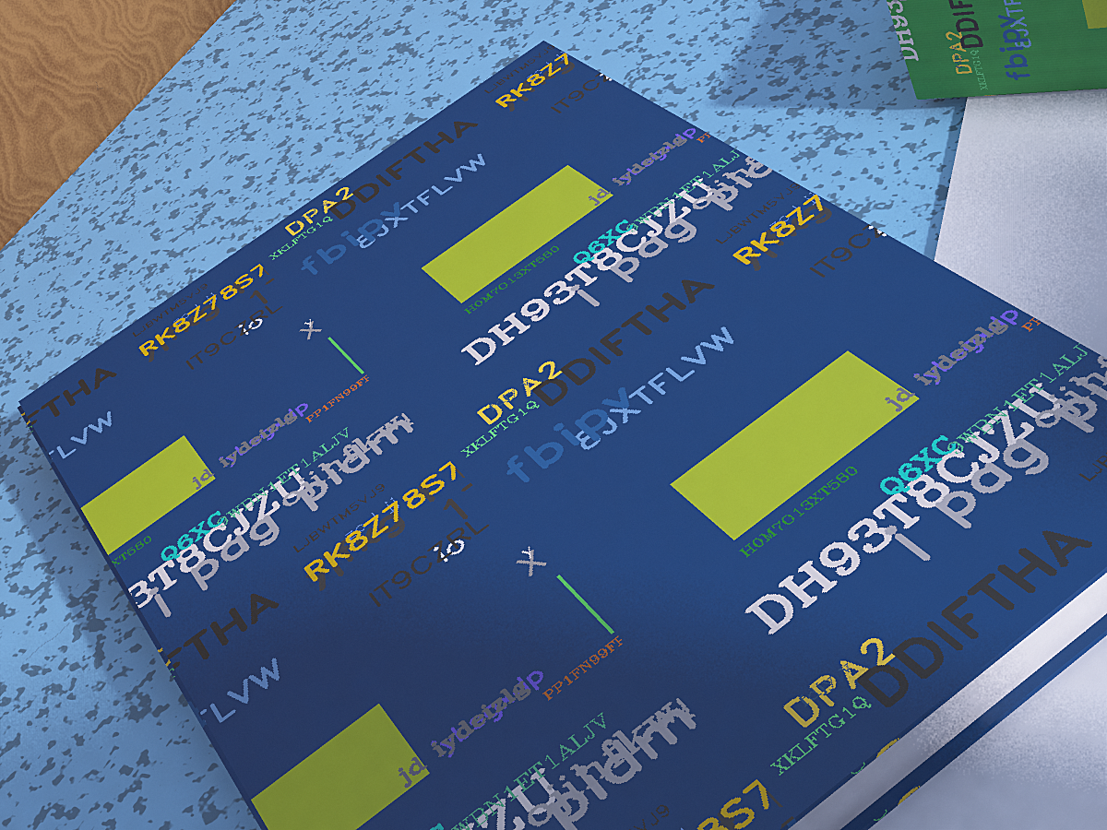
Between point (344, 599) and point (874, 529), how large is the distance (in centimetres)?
8.7

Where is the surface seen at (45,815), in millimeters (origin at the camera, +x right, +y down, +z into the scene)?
(-85, 67, 296)

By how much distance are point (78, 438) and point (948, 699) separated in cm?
19.1

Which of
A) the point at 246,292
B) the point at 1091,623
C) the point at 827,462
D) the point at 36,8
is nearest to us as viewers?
the point at 1091,623

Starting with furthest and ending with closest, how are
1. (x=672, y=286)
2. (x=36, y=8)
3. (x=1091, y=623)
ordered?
(x=36, y=8)
(x=672, y=286)
(x=1091, y=623)

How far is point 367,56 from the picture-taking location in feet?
1.473

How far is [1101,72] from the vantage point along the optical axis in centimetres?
31.9

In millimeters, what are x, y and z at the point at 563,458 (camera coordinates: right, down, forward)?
(2, 7, 289)

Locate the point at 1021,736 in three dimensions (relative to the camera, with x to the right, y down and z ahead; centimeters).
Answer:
(6.1, 4.2, 23.3)

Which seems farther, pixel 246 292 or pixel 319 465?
pixel 246 292

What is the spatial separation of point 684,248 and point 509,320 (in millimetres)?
34

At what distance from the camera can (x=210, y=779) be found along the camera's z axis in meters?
0.287

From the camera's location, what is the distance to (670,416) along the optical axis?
0.938 feet

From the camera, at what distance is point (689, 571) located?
0.260 meters

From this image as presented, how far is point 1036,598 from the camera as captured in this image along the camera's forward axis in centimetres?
23.3

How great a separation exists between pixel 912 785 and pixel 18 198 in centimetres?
42.3

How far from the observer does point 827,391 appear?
10.86 inches

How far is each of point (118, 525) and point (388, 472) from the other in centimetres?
5.6

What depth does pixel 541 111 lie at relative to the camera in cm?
36.9

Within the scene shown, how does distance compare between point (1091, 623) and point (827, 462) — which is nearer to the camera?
point (1091, 623)

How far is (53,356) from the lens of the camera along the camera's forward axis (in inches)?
15.87

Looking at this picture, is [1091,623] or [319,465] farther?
[319,465]
